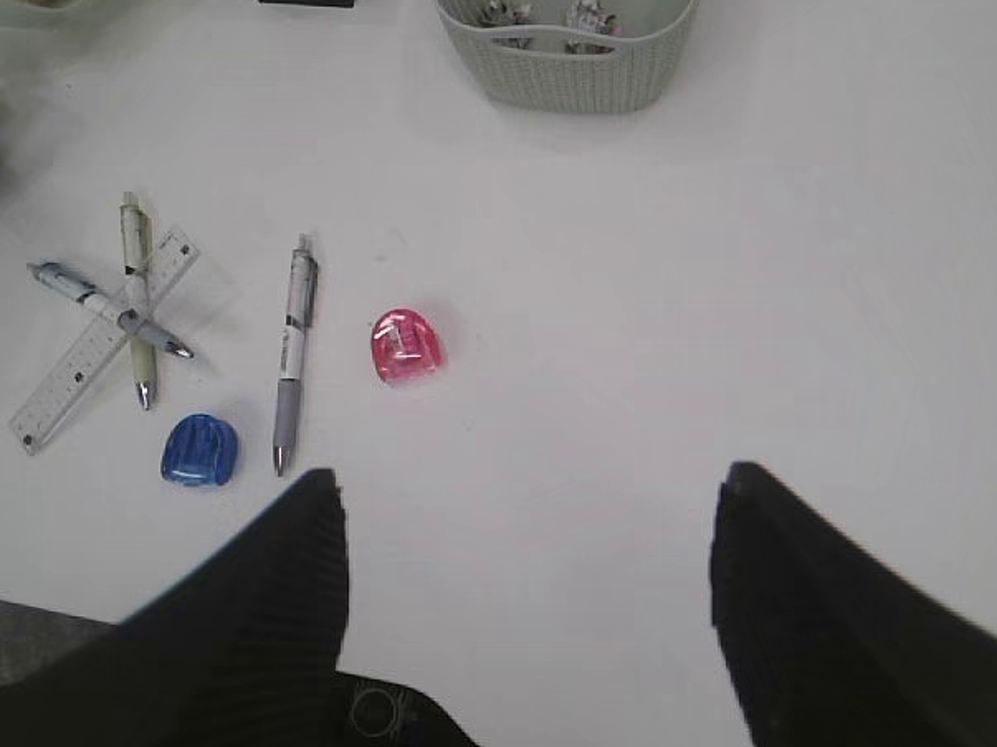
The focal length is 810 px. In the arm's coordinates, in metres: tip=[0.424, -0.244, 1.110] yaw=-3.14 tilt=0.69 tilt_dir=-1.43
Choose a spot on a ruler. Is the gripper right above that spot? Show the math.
Ruler: pixel (95, 367)
Spot straight below the gripper: (582, 519)
Offset right in the picture ≈ -0.287 m
Offset up in the picture ≈ 0.091 m
Picture right, in the arm's axes = (cos(yaw), sin(yaw)) = (cos(-3.14), sin(-3.14)) = (-1.000, -0.002)
Picture up, in the arm's axes = (-sin(yaw), cos(yaw)) = (0.002, -1.000)
Move = offset right · picture right + offset up · picture up = -0.287 · (-1.000, -0.002) + 0.091 · (0.002, -1.000) = (0.287, -0.090) m
Target = tip + move = (0.424, -0.244) + (0.287, -0.090) = (0.711, -0.334) m
Distance to move = √(0.287² + (-0.090)²) = 0.301 m
Lined up (within 0.02 m)? 0.301 ≥ 0.02, so no
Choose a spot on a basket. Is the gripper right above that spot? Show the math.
Basket: pixel (571, 78)
Spot straight below the gripper: (582, 519)
Offset right in the picture ≈ 0.000 m
Offset up in the picture ≈ 0.248 m
Picture right, in the arm's axes = (cos(yaw), sin(yaw)) = (cos(-3.14), sin(-3.14)) = (-1.000, -0.002)
Picture up, in the arm's axes = (-sin(yaw), cos(yaw)) = (0.002, -1.000)
Move = offset right · picture right + offset up · picture up = 0.000 · (-1.000, -0.002) + 0.248 · (0.002, -1.000) = (0.000, -0.248) m
Target = tip + move = (0.424, -0.244) + (0.000, -0.248) = (0.424, -0.492) m
Distance to move = √(0.000² + (-0.248)²) = 0.248 m
Lined up (within 0.02 m)? 0.248 ≥ 0.02, so no
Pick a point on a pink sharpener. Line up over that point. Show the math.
Pink sharpener: pixel (405, 349)
Spot straight below the gripper: (582, 519)
Offset right in the picture ≈ -0.099 m
Offset up in the picture ≈ 0.096 m
Picture right, in the arm's axes = (cos(yaw), sin(yaw)) = (cos(-3.14), sin(-3.14)) = (-1.000, -0.002)
Picture up, in the arm's axes = (-sin(yaw), cos(yaw)) = (0.002, -1.000)
Move = offset right · picture right + offset up · picture up = -0.099 · (-1.000, -0.002) + 0.096 · (0.002, -1.000) = (0.099, -0.096) m
Target = tip + move = (0.424, -0.244) + (0.099, -0.096) = (0.523, -0.340) m
Distance to move = √(0.099² + (-0.096)²) = 0.138 m
Lined up before the move (within 0.02 m)? 0.138 ≥ 0.02, so no
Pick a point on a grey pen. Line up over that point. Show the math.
Grey pen: pixel (293, 352)
Spot straight below the gripper: (582, 519)
Offset right in the picture ≈ -0.169 m
Offset up in the picture ≈ 0.098 m
Picture right, in the arm's axes = (cos(yaw), sin(yaw)) = (cos(-3.14), sin(-3.14)) = (-1.000, -0.002)
Picture up, in the arm's axes = (-sin(yaw), cos(yaw)) = (0.002, -1.000)
Move = offset right · picture right + offset up · picture up = -0.169 · (-1.000, -0.002) + 0.098 · (0.002, -1.000) = (0.169, -0.098) m
Target = tip + move = (0.424, -0.244) + (0.169, -0.098) = (0.593, -0.342) m
Distance to move = √(0.169² + (-0.098)²) = 0.195 m
Lined up before the move (within 0.02 m)? 0.195 ≥ 0.02, so no
